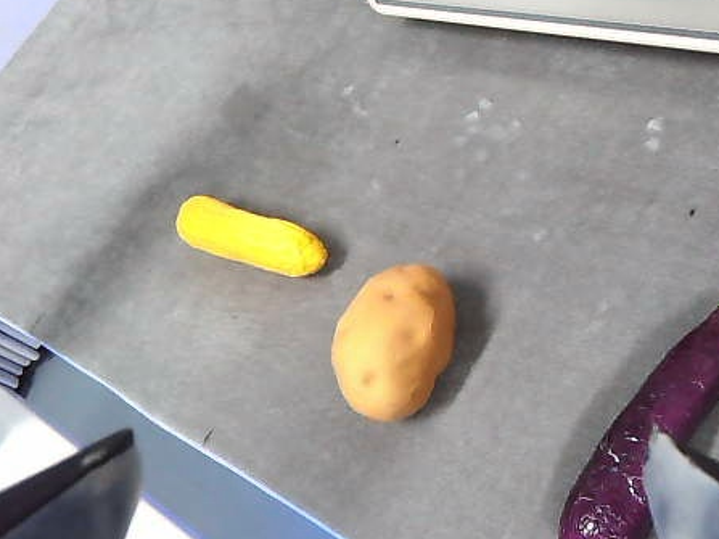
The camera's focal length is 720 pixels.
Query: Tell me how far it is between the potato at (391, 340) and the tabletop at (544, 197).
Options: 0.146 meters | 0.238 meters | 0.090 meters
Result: 0.146 meters
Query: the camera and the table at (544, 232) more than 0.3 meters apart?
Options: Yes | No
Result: Yes
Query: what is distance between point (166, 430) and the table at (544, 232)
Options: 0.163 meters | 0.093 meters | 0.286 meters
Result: 0.286 meters
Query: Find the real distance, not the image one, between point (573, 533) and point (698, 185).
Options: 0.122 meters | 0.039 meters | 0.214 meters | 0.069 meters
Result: 0.214 meters
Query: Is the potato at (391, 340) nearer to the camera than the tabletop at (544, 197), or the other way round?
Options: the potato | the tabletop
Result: the potato
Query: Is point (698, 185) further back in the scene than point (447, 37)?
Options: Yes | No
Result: No
